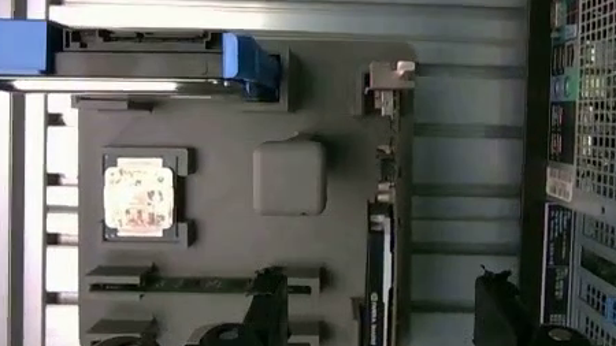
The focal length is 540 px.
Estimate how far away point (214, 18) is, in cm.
35.5
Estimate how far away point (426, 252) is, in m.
0.362
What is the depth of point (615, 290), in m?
0.295
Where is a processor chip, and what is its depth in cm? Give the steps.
Pixel: (138, 185)
Endpoints: (138, 159), (138, 237)
Span in the image = 237 - 159 = 78 px
Real span ≈ 4.9 cm
Distance = focal length * real span / span in the image = 540 * 4.9 / 78 = 33.9 cm
